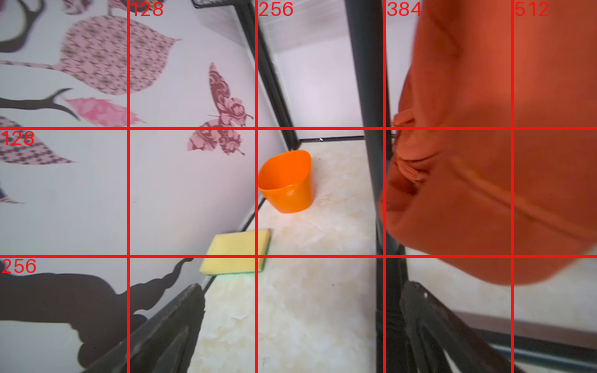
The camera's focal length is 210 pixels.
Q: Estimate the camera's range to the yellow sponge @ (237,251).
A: 36.0 cm
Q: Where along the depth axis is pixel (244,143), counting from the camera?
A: 50.7 cm
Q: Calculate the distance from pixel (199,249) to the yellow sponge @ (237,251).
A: 10.1 cm
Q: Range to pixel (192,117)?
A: 38.8 cm
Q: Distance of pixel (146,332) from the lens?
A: 6.6 cm
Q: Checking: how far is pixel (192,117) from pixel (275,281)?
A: 30.9 cm
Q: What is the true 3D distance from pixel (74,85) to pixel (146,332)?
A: 32.9 cm
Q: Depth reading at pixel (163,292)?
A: 35.1 cm
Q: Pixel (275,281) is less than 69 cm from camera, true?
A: Yes
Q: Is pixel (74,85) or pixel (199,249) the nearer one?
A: Pixel (74,85)
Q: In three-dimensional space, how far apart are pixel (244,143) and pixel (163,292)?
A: 31.8 cm
